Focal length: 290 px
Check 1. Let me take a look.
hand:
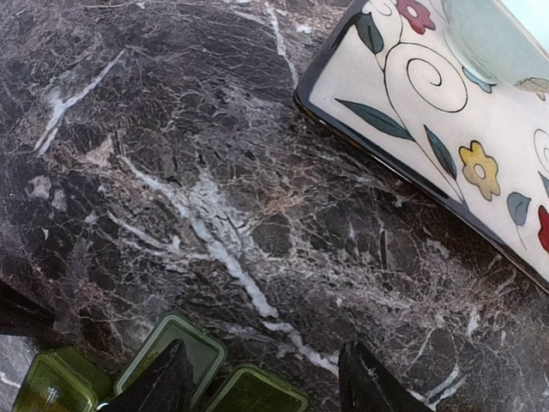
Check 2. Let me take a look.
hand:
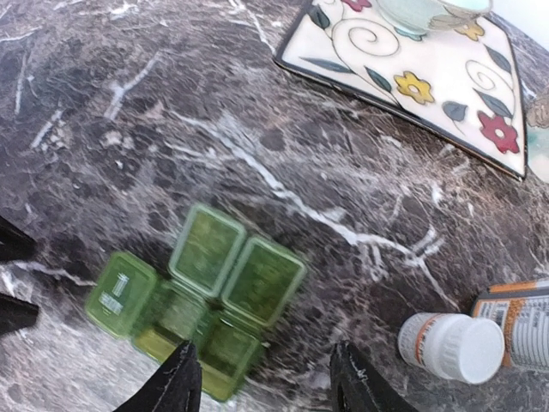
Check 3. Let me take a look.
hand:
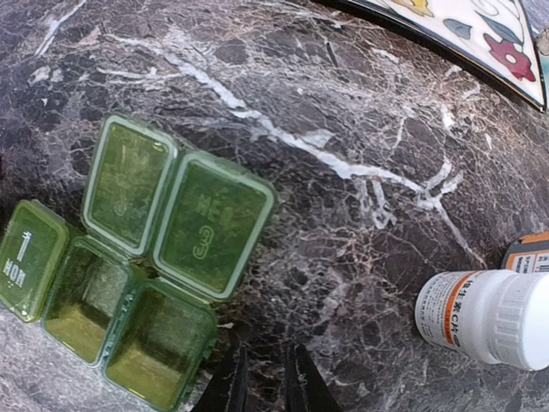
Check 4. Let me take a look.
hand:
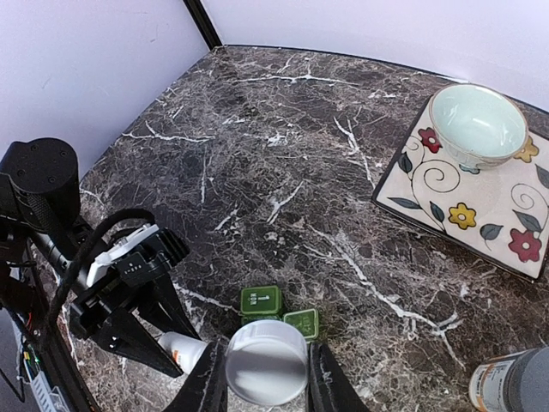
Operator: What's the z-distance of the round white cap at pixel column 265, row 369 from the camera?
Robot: The camera is 8.5 cm from the round white cap at pixel column 265, row 369.
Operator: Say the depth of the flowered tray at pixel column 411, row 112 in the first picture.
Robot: The flowered tray at pixel column 411, row 112 in the first picture sits about 12.8 cm away.
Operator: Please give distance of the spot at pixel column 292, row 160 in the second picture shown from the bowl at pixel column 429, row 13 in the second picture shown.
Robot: They're about 15.0 cm apart.
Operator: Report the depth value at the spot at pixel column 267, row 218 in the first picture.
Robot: I'd estimate 11.8 cm.
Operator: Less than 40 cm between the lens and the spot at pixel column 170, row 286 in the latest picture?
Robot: yes
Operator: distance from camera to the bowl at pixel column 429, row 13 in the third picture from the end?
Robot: The camera is 15.6 cm from the bowl at pixel column 429, row 13 in the third picture from the end.
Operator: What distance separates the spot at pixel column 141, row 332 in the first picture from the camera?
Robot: I'd say 10.2 cm.
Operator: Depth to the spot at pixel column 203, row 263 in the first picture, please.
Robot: Close to 11.2 cm.
